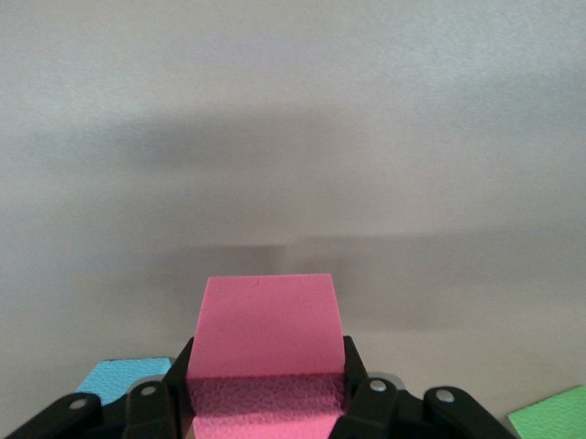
The camera depth at the green cube located at (550,421) is 249 millimeters.
Measured in 3D, the distance from point (246,176) to the green cube located at (550,421) is 272 millimeters.
The straight-line distance between the red block located at (265,339) and the light blue block located at (124,375) is 193 millimeters.
The actual distance between point (229,190) and point (371,46) is close to 117 millimeters.
Point (50,333) lies at a distance from point (25,177) of about 123 millimeters.
The depth of point (229,190) is 225 millimeters.
